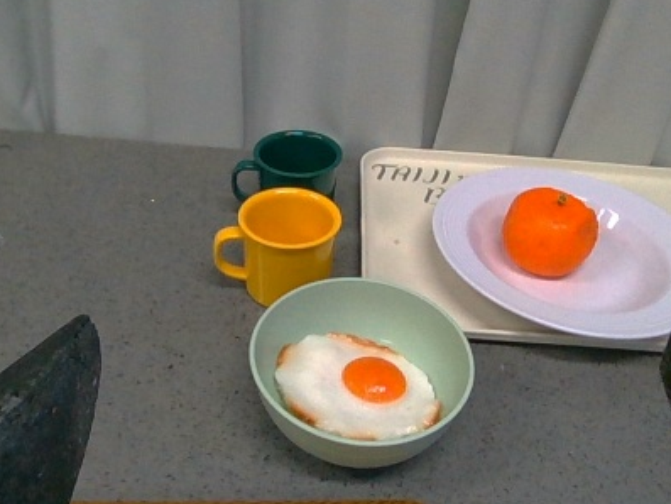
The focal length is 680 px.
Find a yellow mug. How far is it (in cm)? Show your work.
Location: (289, 225)
Edges: (247, 285), (322, 196)
Size in the image = √((322 − 247)² + (285 − 196)²) = 116 px
Real size ≈ 9.0 cm
Distance = focal length × real size ÷ size in the image = 680 × 9.0 ÷ 116 = 52.8 cm
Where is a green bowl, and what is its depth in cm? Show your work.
Location: (387, 313)
Edges: (259, 321), (453, 418)
Size in the image = √((453 − 259)² + (418 − 321)²) = 217 px
Real size ≈ 13.3 cm
Distance = focal length × real size ÷ size in the image = 680 × 13.3 ÷ 217 = 41.7 cm
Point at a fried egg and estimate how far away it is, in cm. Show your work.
Location: (345, 384)
Edges: (275, 367), (439, 408)
Size in the image = √((439 − 275)² + (408 − 367)²) = 169 px
Real size ≈ 10.6 cm
Distance = focal length × real size ÷ size in the image = 680 × 10.6 ÷ 169 = 42.7 cm
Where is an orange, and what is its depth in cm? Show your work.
Location: (548, 229)
Edges: (505, 215), (590, 249)
Size in the image = √((590 − 505)² + (249 − 215)²) = 92 px
Real size ≈ 7.1 cm
Distance = focal length × real size ÷ size in the image = 680 × 7.1 ÷ 92 = 52.5 cm
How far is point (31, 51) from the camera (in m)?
0.715
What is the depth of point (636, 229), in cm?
61.8
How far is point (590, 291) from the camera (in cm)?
56.0
